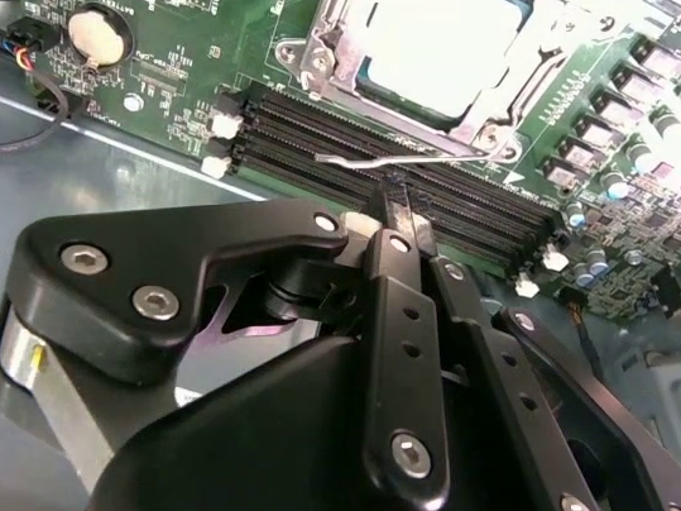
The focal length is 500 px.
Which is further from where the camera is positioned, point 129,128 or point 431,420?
point 129,128

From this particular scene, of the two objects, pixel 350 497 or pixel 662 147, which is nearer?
pixel 350 497

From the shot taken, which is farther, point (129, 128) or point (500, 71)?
point (129, 128)

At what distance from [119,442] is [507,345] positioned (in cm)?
6.8

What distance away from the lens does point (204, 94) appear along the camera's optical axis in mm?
198

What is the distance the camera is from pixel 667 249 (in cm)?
22.1

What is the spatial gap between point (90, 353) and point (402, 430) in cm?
4.3

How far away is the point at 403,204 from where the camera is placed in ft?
0.478

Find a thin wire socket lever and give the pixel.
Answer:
(365,162)

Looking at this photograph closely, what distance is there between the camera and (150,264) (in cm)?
7.8

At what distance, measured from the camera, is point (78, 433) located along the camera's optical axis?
68mm

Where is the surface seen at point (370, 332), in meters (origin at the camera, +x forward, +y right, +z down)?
(0.084, 0.005, 0.013)

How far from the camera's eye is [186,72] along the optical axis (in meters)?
0.193

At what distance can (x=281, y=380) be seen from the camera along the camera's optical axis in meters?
0.075

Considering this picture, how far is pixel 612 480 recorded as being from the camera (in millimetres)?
87

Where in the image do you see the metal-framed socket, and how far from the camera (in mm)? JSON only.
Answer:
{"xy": [324, 37], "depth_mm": 171}

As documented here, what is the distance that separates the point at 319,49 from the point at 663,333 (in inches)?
7.95

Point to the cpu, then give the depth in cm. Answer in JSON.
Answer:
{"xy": [441, 37], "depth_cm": 16.3}

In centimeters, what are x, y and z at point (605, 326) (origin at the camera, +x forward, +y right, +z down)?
(25.7, 13.9, 3.7)

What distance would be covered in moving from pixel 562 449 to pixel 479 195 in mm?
150
